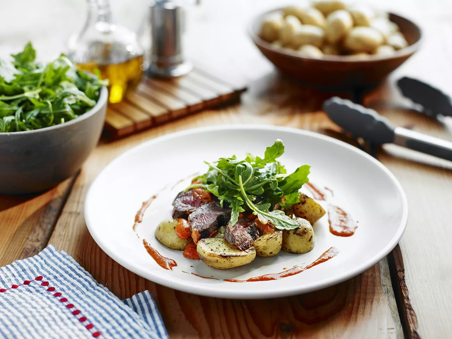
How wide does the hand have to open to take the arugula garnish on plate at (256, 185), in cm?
approx. 8.6 cm
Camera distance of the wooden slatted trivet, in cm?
approx. 83.8 cm
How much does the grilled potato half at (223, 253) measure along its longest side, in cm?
approx. 4.5 cm
